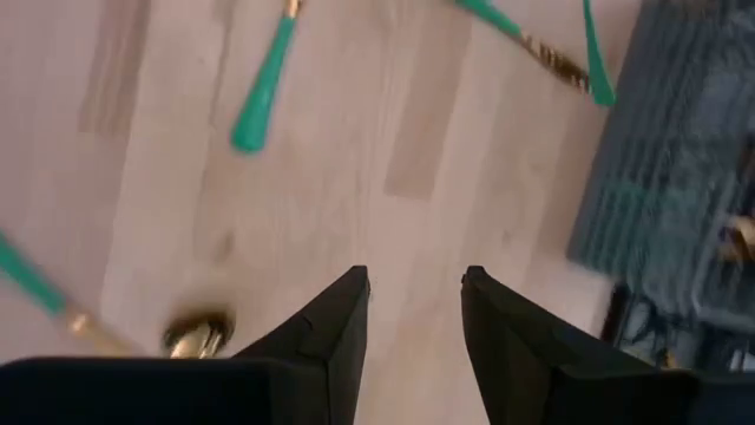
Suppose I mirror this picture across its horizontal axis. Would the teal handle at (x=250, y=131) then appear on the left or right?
Left
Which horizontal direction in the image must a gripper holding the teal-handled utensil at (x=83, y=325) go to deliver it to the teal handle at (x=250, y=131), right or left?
Right
